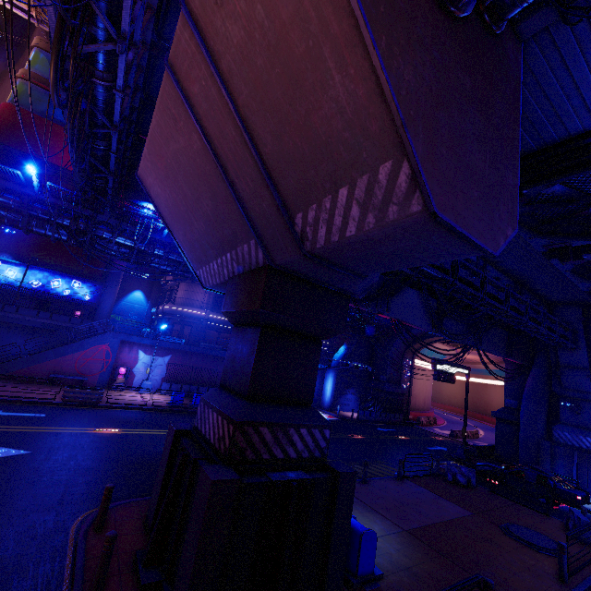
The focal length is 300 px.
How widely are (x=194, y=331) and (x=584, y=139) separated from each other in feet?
115

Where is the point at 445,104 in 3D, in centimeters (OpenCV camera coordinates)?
(209, -265, 411)

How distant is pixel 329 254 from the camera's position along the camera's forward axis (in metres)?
5.98

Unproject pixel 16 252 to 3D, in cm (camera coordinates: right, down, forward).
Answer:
(-3090, -475, 3269)

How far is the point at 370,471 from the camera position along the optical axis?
17031mm

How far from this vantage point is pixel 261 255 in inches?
296

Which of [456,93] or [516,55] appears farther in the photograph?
[516,55]

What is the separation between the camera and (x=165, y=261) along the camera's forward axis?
24.2m

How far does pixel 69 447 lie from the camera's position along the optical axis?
12.8m

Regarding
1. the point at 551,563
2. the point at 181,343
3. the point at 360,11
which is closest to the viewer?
the point at 360,11

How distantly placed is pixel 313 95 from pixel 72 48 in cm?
885

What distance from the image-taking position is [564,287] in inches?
741

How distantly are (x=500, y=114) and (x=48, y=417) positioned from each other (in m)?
22.4

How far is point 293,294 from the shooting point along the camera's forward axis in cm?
787

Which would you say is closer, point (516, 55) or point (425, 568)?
point (516, 55)

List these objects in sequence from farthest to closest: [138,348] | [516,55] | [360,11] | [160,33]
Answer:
[138,348]
[160,33]
[516,55]
[360,11]

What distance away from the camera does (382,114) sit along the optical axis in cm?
369

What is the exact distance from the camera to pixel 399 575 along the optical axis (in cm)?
817

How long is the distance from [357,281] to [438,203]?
370 cm

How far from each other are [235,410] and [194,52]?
24.7 feet

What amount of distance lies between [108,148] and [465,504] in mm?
25365

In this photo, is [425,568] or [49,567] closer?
[49,567]

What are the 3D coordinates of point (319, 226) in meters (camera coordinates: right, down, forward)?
(0.44, -1.28, 5.51)
